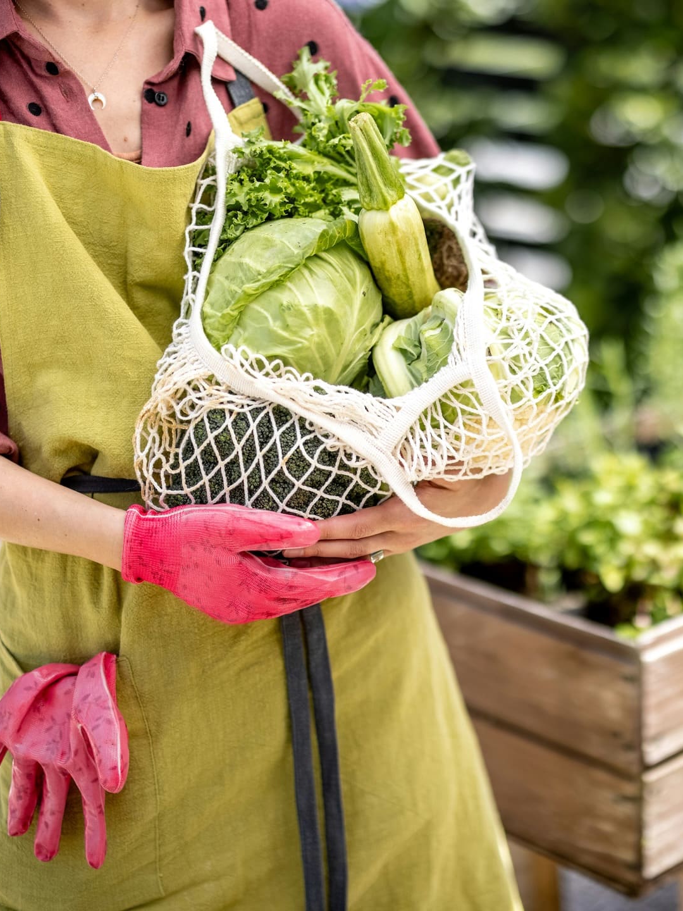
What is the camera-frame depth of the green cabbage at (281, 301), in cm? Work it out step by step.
Edges: (201, 307), (382, 307)
Physical span across the view ~ 17.1 cm
Span in pixels = 382 - 201 = 181 px
Focal length ~ 1270 px
Distance from the camera = focal length * physical span / span in pixels = 1270 * 17.1 / 181 = 120.0 cm
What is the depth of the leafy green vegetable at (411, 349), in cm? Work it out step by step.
Edges: (372, 360), (462, 298)
Physical span across the view ~ 10.5 cm
Span in pixels = sqrt((462 - 372)**2 + (360 - 298)**2) = 109 px
Distance from the camera = focal length * physical span / span in pixels = 1270 * 10.5 / 109 = 122.3 cm
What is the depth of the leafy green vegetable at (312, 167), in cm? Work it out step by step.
Edges: (335, 72), (214, 260)
Physical span across the view ~ 22.4 cm
Span in pixels = sqrt((335 - 214)**2 + (260 - 72)**2) = 224 px
Distance from the camera = focal length * physical span / span in pixels = 1270 * 22.4 / 224 = 127.0 cm
